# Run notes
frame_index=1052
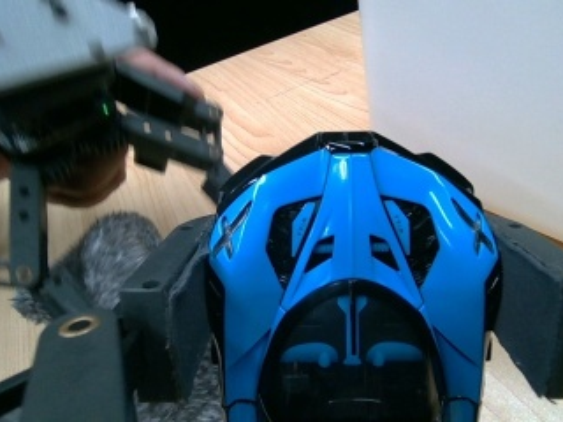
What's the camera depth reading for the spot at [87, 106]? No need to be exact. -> 18 centimetres
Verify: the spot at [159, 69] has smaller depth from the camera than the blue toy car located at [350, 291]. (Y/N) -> N
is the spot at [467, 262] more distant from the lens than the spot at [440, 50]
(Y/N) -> N
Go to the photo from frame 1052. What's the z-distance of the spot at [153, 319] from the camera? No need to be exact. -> 7 centimetres
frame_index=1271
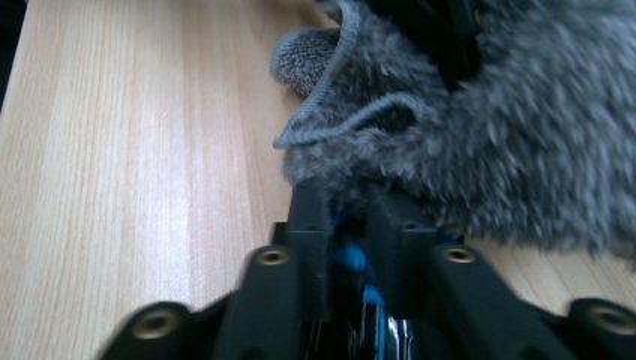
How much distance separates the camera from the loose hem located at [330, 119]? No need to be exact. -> 11 centimetres
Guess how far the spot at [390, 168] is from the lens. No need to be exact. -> 9 centimetres
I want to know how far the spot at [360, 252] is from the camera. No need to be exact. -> 9 centimetres
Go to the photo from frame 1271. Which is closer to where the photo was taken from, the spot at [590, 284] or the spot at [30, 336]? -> The spot at [30, 336]
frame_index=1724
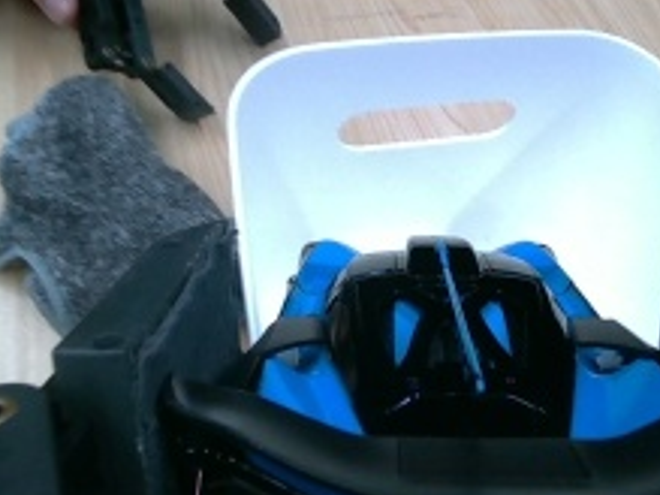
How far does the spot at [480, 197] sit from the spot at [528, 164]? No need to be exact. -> 4 centimetres
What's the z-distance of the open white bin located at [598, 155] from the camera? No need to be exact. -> 30 centimetres
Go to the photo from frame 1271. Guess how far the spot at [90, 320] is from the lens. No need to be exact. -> 12 centimetres
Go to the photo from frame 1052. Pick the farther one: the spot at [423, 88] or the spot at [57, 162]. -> The spot at [423, 88]
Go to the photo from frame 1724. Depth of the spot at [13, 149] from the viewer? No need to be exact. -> 34 centimetres
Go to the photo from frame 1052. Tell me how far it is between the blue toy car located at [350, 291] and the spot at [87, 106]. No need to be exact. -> 16 centimetres
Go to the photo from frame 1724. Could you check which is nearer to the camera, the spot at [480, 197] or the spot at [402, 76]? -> The spot at [402, 76]
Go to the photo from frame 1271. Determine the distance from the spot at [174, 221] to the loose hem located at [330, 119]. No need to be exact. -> 8 centimetres
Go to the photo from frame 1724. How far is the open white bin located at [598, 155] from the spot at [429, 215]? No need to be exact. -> 10 centimetres
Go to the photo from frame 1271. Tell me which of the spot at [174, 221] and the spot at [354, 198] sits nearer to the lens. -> The spot at [354, 198]
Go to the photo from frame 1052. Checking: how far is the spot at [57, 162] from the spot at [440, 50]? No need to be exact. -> 19 centimetres
